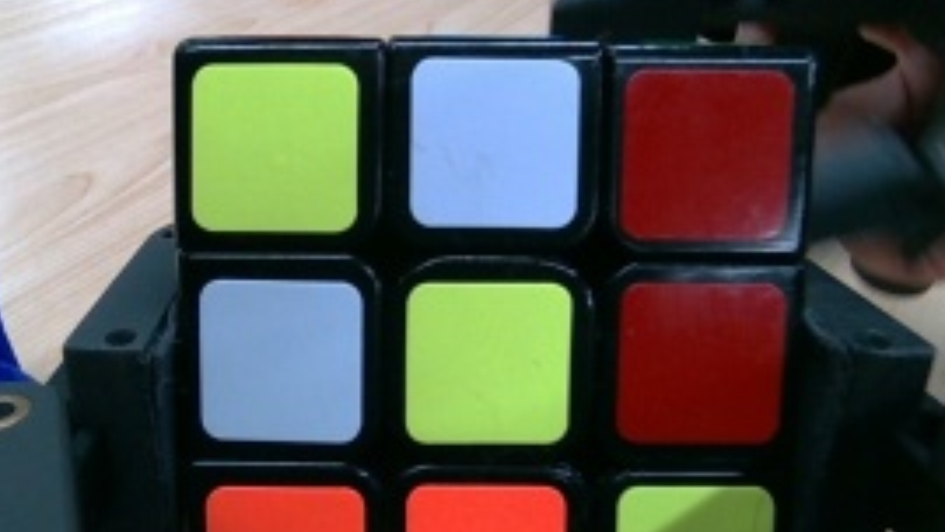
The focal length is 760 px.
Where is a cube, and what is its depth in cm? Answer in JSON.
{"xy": [484, 344], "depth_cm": 7.5}
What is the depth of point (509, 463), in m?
0.077
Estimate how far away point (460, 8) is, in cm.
46.2
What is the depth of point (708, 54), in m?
0.071
